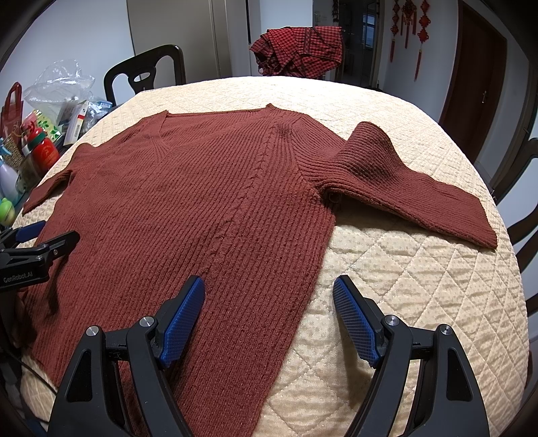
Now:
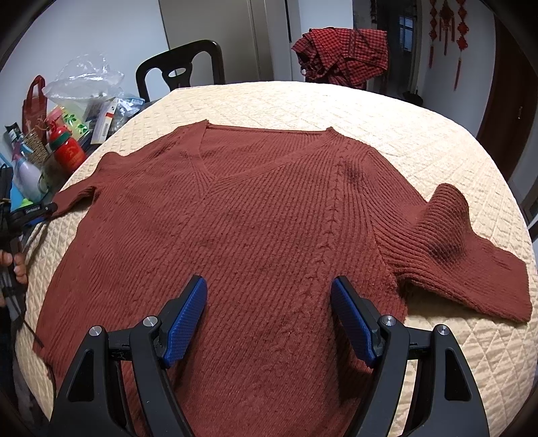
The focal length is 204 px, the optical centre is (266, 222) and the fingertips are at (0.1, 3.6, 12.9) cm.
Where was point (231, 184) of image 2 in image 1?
[183, 149]
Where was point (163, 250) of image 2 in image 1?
[126, 200]
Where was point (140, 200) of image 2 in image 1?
[110, 172]
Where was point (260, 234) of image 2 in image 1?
[203, 176]
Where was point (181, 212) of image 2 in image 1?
[142, 174]
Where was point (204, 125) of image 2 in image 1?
[164, 115]
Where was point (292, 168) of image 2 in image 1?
[233, 133]
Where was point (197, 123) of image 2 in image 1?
[158, 113]
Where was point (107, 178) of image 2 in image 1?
[81, 163]
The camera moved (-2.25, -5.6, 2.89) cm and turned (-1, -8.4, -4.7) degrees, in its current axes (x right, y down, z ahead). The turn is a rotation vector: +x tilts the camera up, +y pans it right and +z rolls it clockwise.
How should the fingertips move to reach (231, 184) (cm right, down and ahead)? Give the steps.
Same point in image 1: (183, 149)
Lens distortion: too large to triangulate
Estimated depth ≈ 18.6 cm
Right of the camera ≈ -3.3 cm
Down from the camera ≈ -3.6 cm
From the fingertips = (right, down, depth) - fingertips = (-3.3, -3.6, 18.6) - (0.1, 3.6, 12.9) = (-3.4, -7.2, 5.7) cm
Between the fingers? no
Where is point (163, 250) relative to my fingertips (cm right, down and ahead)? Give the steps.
Same point in image 1: (126, 200)
Lens distortion: too large to triangulate
Estimated depth ≈ 14.6 cm
Right of the camera ≈ -8.1 cm
Down from the camera ≈ 2.3 cm
From the fingertips = (right, down, depth) - fingertips = (-8.1, 2.3, 14.6) - (0.1, 3.6, 12.9) = (-8.2, -1.3, 1.7) cm
Between the fingers? no
